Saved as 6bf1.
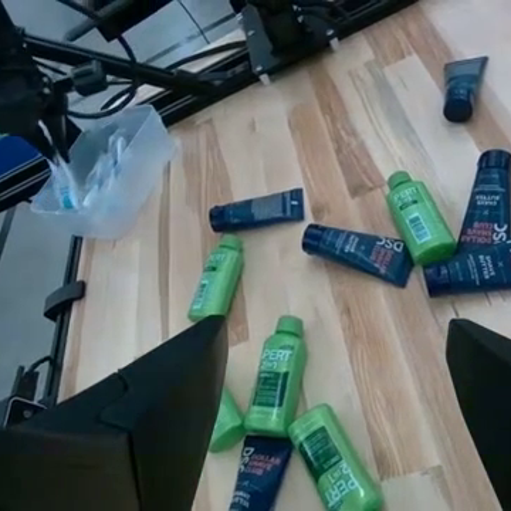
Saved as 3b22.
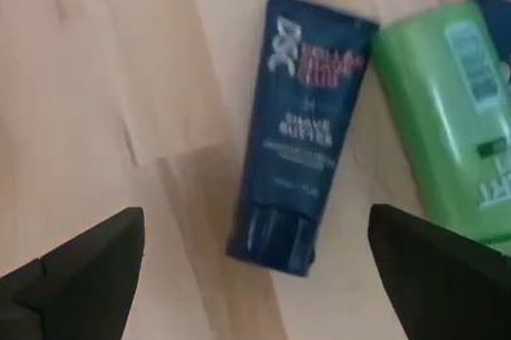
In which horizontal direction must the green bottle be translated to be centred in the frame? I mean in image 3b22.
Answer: left
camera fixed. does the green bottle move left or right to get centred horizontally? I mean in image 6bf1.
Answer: left
